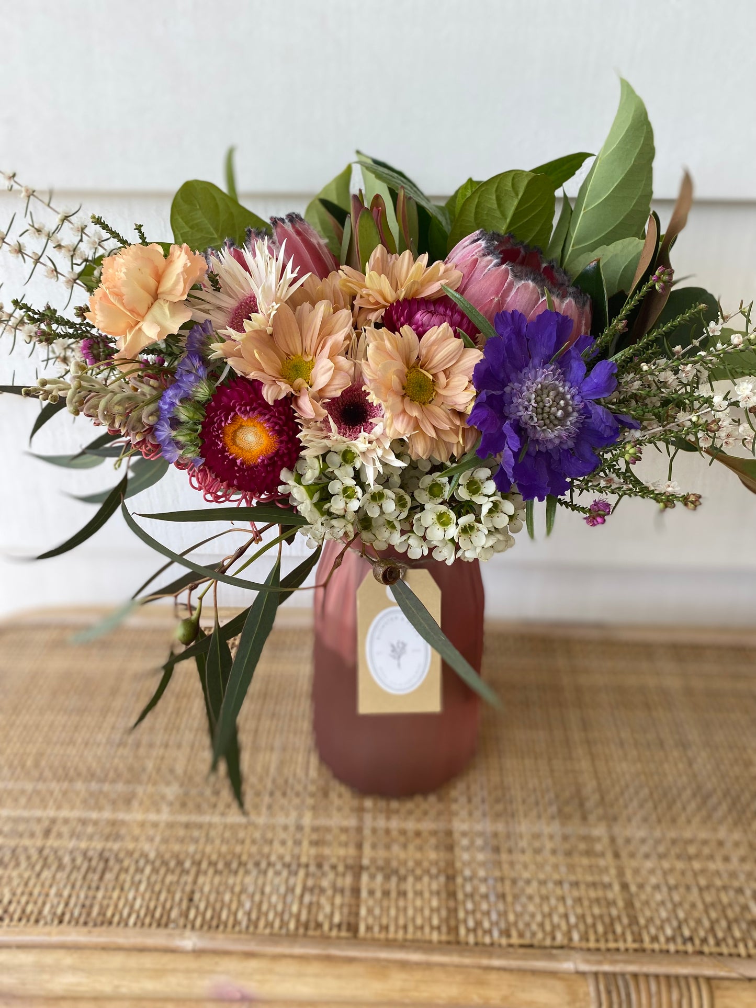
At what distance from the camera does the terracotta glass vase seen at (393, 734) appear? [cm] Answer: 52.9 cm.
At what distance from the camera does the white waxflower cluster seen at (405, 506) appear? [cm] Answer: 39.7 cm.
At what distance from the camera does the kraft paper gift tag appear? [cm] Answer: 49.2 cm.
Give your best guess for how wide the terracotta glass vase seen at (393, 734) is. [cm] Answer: I'd say 9.1 cm.
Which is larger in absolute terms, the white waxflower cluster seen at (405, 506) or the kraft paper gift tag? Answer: The bigger one is the white waxflower cluster.
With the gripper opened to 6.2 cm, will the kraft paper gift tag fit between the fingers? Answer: yes
